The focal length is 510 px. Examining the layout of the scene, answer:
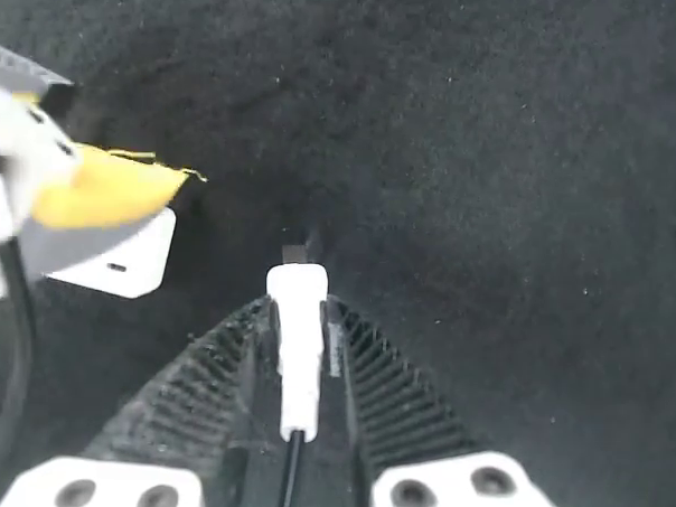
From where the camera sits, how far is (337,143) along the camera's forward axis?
17.2cm

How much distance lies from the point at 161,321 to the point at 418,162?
4.10 inches

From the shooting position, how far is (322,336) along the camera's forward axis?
12.7 centimetres

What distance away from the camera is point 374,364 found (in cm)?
10.6

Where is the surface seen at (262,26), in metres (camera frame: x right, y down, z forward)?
(-0.025, -0.075, 0.168)

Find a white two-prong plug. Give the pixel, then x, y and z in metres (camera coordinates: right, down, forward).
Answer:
(297,320), at (-0.010, 0.017, 0.127)

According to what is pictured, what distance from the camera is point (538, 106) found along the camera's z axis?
0.173m

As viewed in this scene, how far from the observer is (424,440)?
0.282 feet

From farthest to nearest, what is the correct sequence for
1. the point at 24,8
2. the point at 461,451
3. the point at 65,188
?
the point at 24,8, the point at 65,188, the point at 461,451

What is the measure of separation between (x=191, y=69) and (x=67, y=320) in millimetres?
96

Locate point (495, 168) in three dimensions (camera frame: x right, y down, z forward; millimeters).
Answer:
(54, -29, 175)

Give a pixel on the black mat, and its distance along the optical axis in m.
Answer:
(481, 155), 0.174 m

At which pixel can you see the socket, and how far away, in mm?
(122,266), 166 mm

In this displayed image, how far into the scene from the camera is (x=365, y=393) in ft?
0.320

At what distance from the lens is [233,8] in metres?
0.167

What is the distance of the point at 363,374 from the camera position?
0.103 metres

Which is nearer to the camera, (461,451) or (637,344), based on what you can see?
(461,451)

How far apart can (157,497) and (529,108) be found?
15.9 centimetres

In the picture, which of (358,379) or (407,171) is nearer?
(358,379)

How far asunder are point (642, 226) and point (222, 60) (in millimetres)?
154
